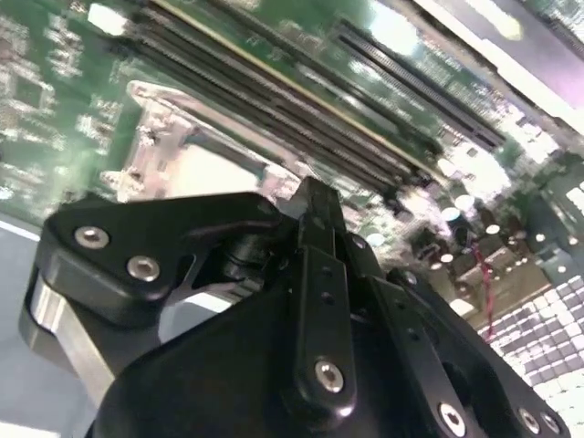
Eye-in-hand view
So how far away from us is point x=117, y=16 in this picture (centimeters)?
approx. 12.9 cm
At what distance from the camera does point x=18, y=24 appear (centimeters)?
approx. 14.8 cm
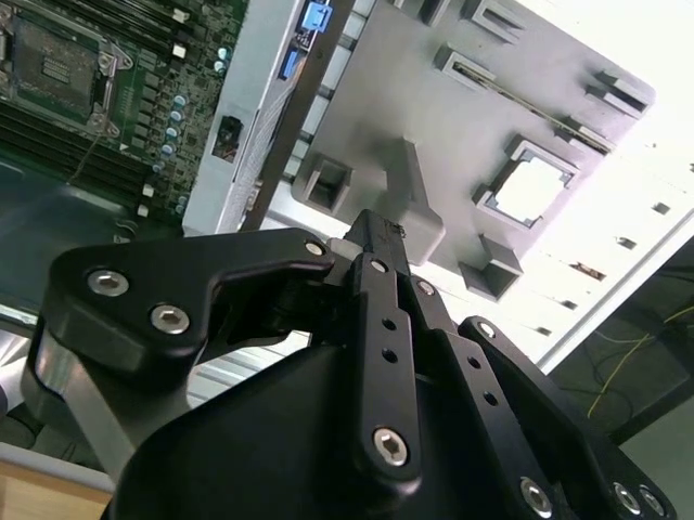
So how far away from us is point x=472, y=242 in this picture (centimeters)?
approx. 39.1 cm
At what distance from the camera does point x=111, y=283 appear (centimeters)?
approx. 7.2 cm
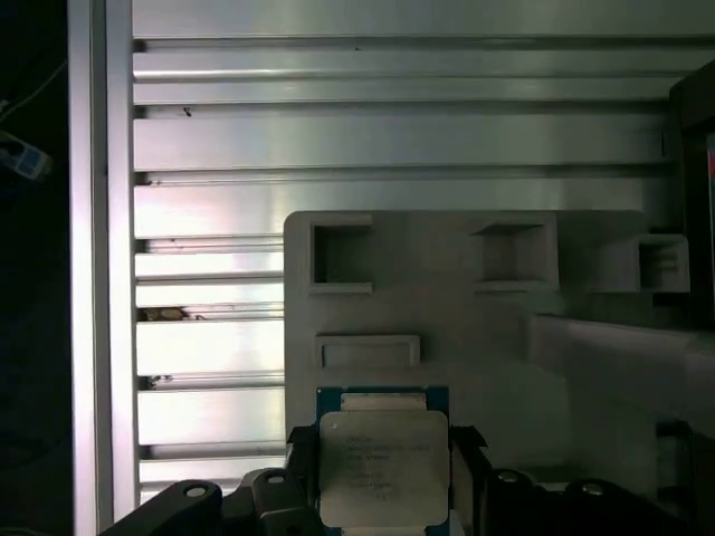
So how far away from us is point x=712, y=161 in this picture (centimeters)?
approx. 24.9 cm
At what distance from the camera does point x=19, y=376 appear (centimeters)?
approx. 103.9 cm
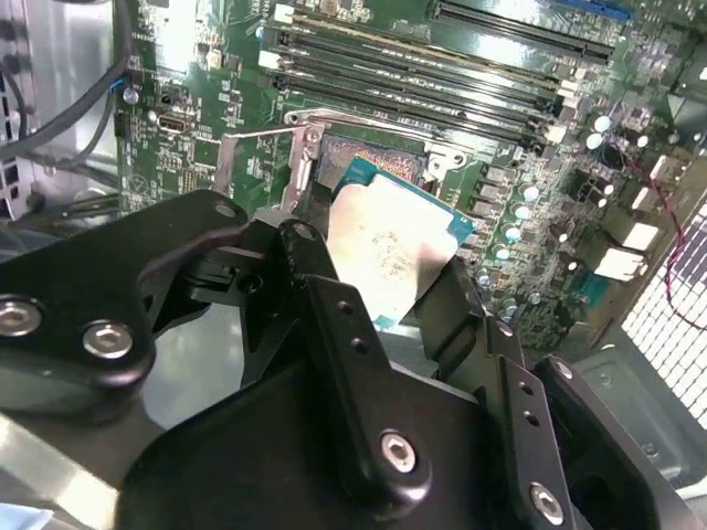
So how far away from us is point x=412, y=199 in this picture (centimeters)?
approx. 13.4 cm
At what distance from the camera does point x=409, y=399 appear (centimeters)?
approx. 8.4 cm
